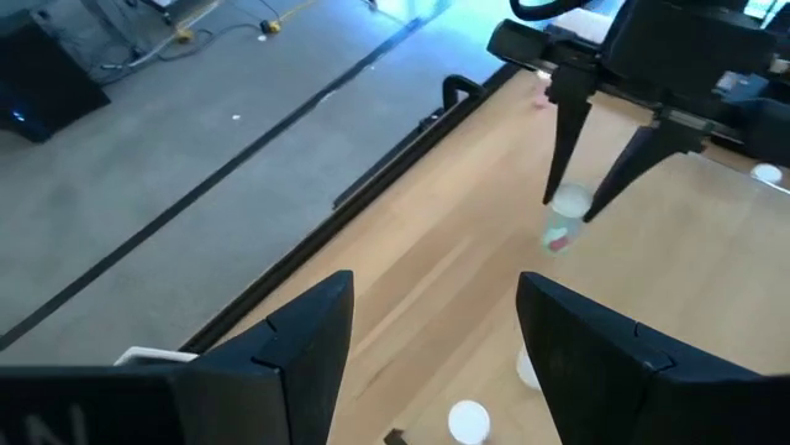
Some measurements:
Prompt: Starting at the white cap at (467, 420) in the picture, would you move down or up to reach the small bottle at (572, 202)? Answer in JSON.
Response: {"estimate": "up"}

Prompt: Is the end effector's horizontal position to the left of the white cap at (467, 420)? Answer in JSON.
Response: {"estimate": true}

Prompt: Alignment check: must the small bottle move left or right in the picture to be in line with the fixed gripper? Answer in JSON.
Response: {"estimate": "left"}

